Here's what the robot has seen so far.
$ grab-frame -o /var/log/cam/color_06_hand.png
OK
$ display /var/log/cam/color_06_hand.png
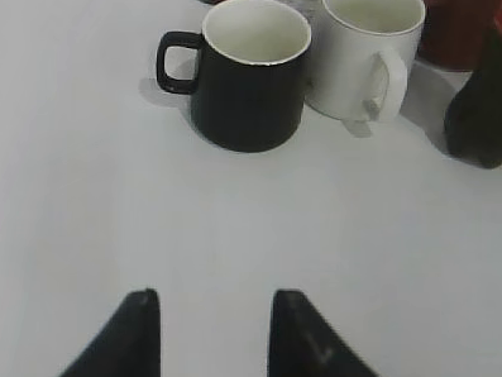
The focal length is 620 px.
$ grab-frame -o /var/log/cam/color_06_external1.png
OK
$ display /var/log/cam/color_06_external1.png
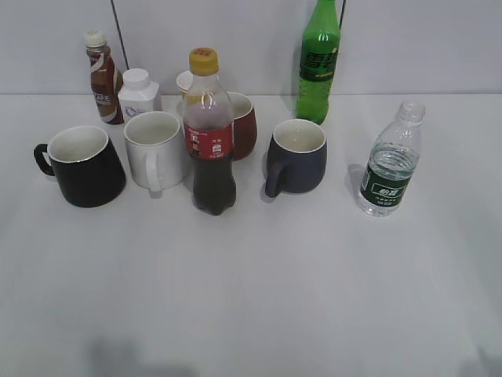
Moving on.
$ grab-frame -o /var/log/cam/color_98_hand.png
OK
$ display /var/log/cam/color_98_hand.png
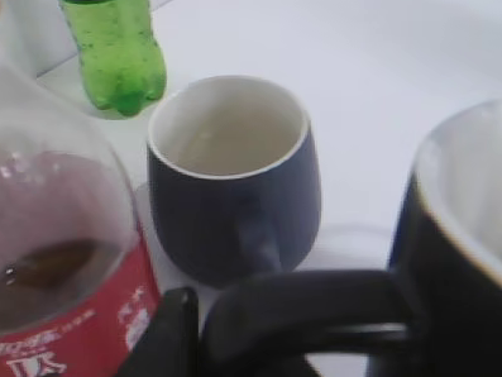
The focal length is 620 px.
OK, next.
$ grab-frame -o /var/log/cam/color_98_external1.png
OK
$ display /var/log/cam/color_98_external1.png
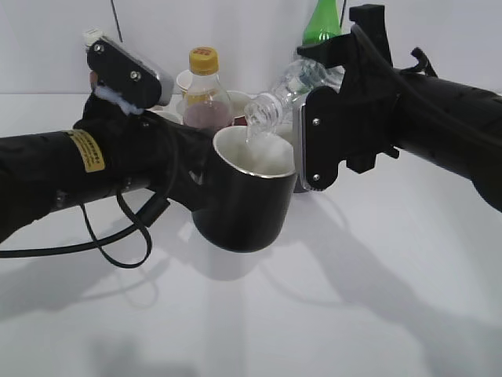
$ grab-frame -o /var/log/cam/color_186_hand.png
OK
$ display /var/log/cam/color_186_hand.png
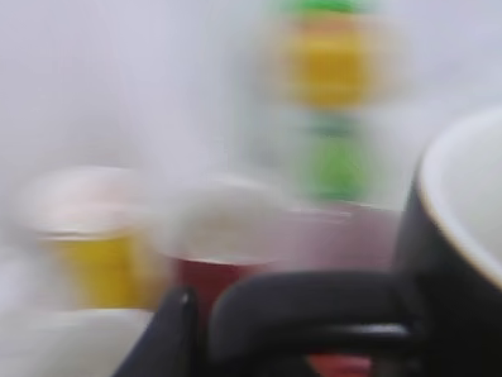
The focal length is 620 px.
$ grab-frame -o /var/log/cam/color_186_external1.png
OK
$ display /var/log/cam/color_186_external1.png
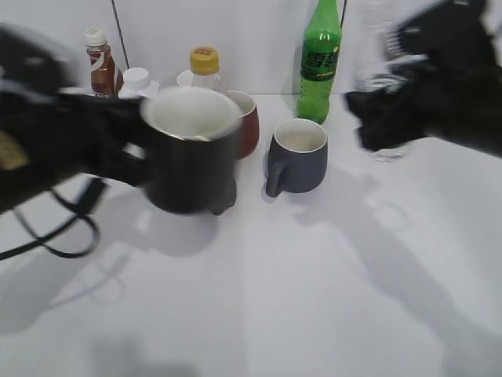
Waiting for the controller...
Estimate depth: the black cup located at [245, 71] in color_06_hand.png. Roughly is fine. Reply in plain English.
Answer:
About 42 cm from the camera.
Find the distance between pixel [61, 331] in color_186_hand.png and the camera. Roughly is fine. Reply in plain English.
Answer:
It's 30 cm away.
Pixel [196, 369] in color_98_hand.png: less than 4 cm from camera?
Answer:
No.
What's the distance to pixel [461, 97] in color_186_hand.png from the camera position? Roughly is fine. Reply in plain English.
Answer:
65 cm from the camera.
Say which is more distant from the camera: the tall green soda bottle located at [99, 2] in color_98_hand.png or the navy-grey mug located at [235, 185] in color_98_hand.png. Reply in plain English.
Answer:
Probably the tall green soda bottle.
